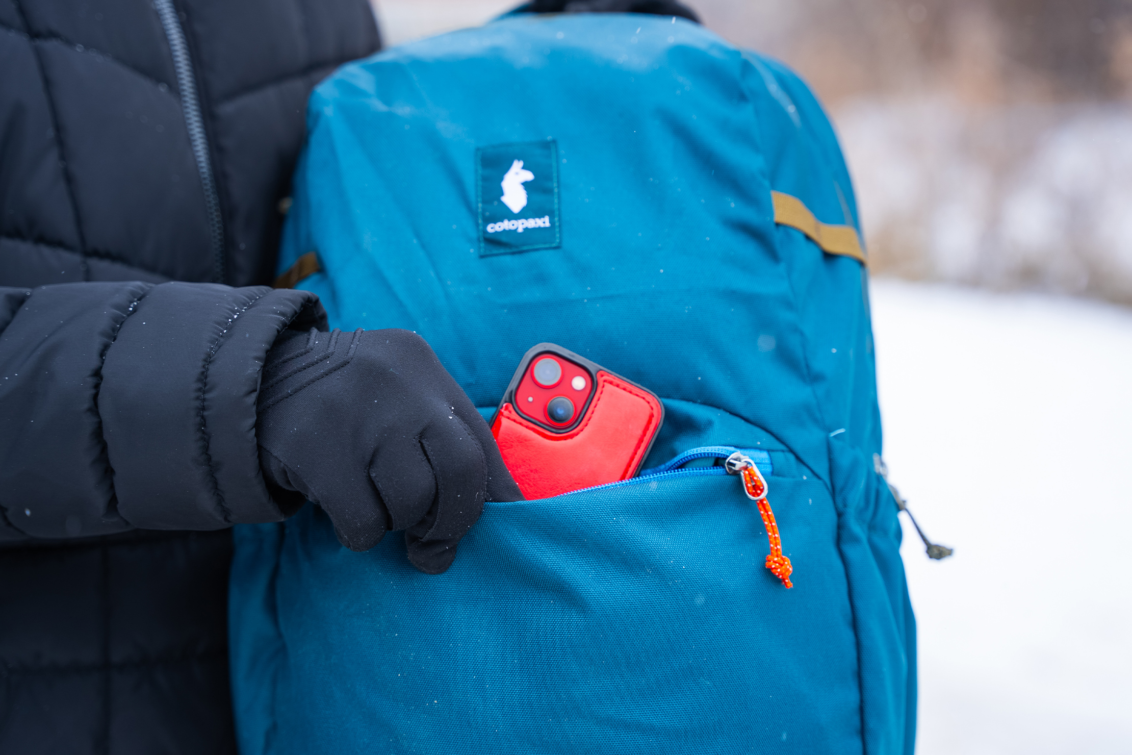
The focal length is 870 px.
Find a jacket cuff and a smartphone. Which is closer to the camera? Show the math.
Jacket cuff: at (194, 403), depth ≈ 38.6 cm
Smartphone: at (573, 422), depth ≈ 47.9 cm
Compare the depths: 38.6 < 47.9
Closer: jacket cuff
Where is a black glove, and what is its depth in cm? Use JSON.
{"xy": [376, 441], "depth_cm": 40.2}
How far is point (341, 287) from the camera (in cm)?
51.7
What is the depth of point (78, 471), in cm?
38.8
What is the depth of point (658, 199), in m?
0.506
